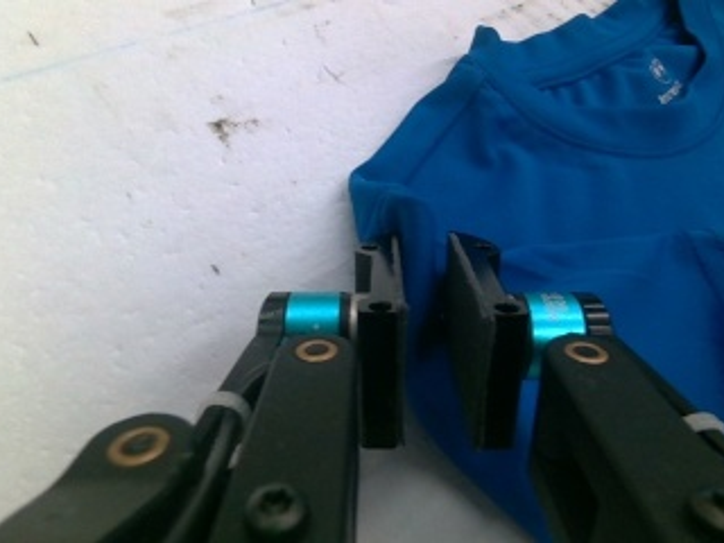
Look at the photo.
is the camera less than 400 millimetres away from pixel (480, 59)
Yes.
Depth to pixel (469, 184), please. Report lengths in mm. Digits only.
132
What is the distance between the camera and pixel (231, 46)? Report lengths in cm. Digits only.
15.3
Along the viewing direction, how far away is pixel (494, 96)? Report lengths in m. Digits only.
0.147
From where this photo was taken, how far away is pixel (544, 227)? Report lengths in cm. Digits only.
12.8
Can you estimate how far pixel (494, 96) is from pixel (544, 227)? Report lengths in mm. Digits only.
46
